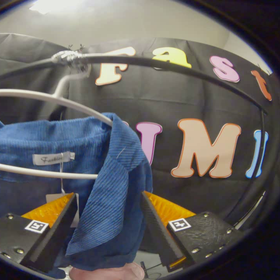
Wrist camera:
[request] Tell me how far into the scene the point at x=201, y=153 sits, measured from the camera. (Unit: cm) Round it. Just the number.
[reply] 53
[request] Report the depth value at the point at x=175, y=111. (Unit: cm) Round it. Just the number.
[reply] 55
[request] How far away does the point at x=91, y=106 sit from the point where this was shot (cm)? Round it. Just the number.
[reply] 65
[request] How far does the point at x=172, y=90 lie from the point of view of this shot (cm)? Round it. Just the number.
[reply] 56
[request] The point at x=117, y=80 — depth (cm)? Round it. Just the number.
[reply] 63
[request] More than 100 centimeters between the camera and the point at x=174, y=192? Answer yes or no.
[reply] no
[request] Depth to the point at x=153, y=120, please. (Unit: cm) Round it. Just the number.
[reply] 57
